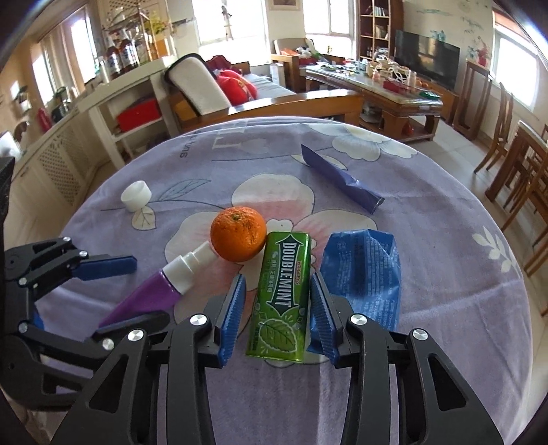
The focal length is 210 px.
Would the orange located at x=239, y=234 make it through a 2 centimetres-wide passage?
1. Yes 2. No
2
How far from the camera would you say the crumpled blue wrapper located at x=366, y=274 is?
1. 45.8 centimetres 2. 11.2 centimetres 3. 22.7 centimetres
2
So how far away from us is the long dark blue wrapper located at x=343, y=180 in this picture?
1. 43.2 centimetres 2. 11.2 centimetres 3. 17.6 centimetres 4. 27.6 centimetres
3
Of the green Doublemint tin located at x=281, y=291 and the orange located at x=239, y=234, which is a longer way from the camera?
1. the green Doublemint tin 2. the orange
2
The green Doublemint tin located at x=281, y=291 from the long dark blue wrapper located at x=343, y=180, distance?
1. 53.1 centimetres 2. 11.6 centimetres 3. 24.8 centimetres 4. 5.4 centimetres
2
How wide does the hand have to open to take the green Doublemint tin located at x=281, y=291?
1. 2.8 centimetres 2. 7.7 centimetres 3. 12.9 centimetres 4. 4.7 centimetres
1
